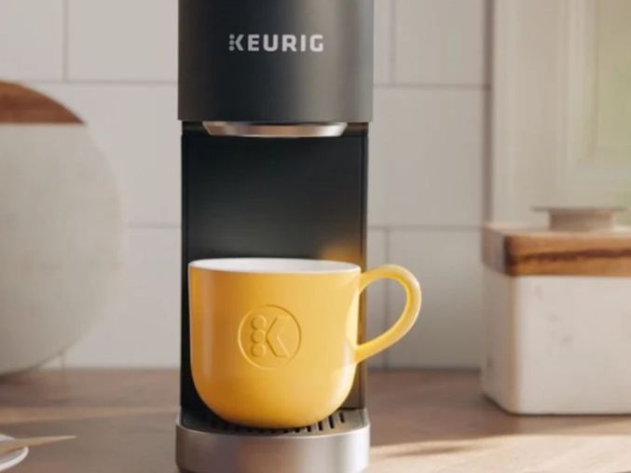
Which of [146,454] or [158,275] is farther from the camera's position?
[158,275]

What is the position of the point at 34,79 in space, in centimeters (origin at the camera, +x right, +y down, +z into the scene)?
(-25, -14, 125)

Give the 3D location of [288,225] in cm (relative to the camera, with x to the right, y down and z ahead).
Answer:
(-2, -1, 85)

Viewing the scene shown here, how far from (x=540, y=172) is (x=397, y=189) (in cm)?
13

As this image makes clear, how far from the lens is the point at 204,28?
2.57 ft

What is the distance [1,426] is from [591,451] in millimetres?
423

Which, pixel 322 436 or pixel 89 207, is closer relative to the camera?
pixel 322 436

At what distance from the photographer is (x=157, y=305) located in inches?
50.4

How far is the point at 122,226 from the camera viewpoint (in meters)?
1.26

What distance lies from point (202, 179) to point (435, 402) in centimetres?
38

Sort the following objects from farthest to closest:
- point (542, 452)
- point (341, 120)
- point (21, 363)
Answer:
1. point (21, 363)
2. point (542, 452)
3. point (341, 120)

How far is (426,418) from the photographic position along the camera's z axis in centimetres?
106

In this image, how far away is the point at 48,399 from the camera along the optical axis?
1.13 metres

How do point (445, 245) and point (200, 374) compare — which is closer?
point (200, 374)

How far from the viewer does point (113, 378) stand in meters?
1.22

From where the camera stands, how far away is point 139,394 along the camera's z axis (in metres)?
1.15

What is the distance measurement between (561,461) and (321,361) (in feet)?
0.69

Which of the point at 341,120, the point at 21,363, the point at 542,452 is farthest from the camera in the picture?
the point at 21,363

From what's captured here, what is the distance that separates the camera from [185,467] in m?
0.83

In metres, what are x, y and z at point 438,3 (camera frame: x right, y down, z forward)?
(0.11, -0.21, 1.27)

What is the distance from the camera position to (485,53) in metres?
1.27

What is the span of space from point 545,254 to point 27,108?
1.60 ft

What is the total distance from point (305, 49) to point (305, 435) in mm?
221
